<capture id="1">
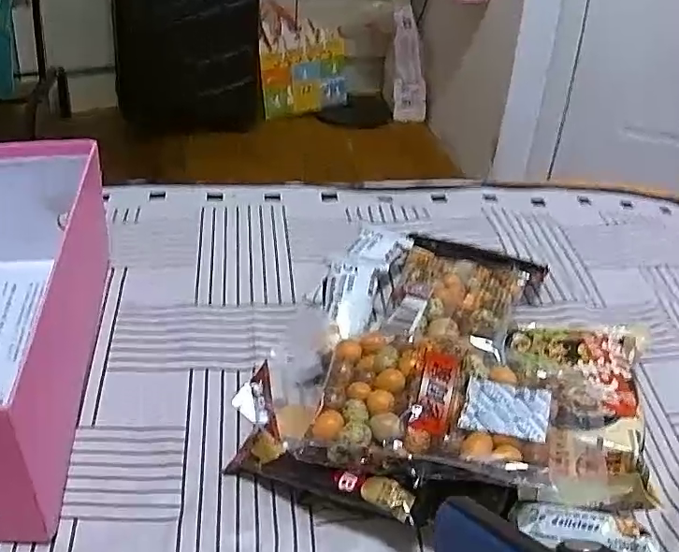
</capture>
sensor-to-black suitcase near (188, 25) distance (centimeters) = 158
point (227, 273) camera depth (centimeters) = 56
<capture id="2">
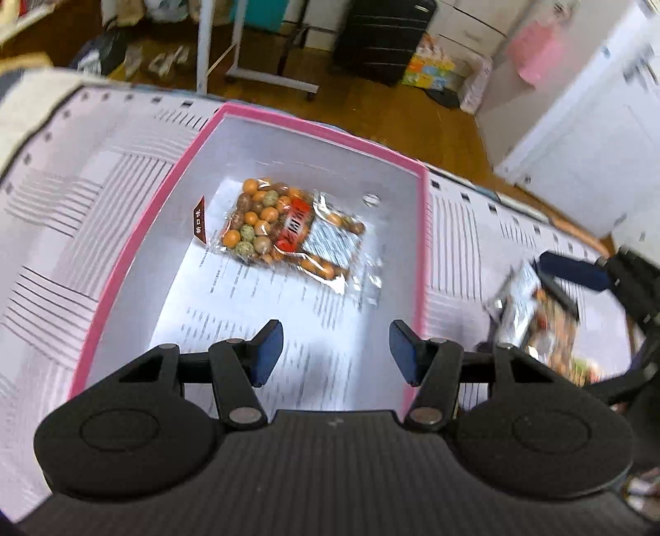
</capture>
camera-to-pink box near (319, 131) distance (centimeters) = 27
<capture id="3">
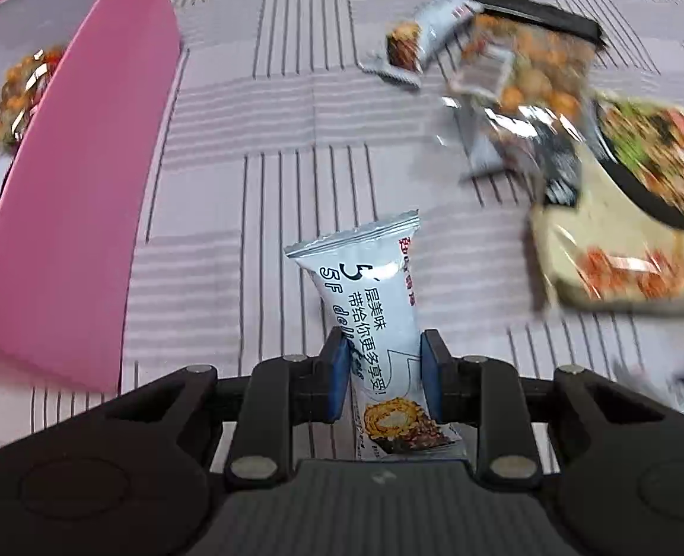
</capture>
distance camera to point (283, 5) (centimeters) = 33
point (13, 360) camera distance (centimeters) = 13
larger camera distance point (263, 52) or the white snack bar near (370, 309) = point (263, 52)
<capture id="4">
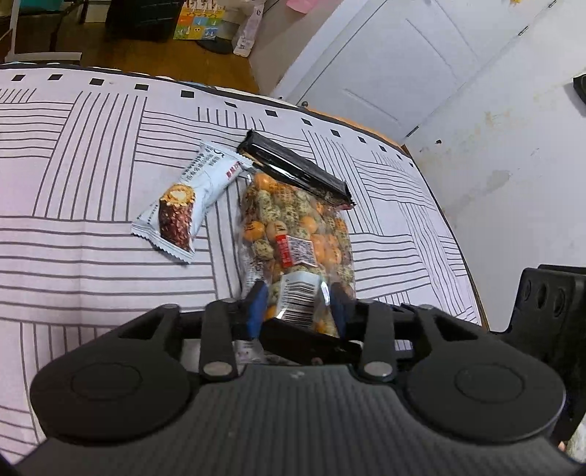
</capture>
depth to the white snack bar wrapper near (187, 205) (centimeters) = 16
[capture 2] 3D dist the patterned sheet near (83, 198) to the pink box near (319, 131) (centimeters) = 28
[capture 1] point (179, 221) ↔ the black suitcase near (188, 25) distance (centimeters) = 113
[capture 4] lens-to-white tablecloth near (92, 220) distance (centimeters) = 15
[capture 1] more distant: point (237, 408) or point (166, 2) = point (166, 2)
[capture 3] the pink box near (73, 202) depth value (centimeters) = 18
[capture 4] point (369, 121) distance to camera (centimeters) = 145
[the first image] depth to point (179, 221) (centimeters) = 62
